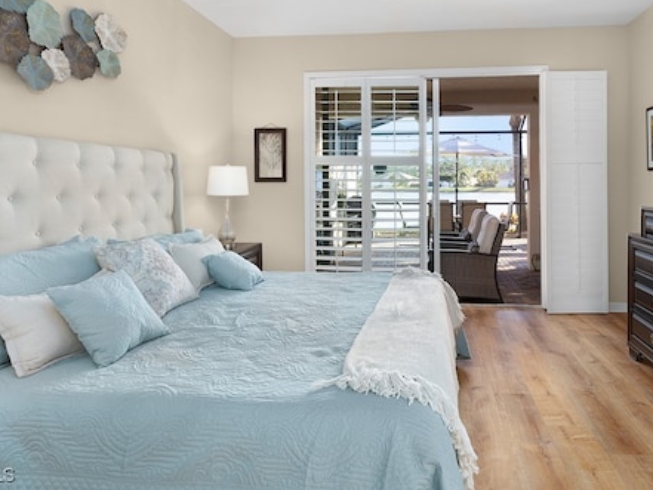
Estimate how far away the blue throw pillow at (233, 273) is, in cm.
286.3
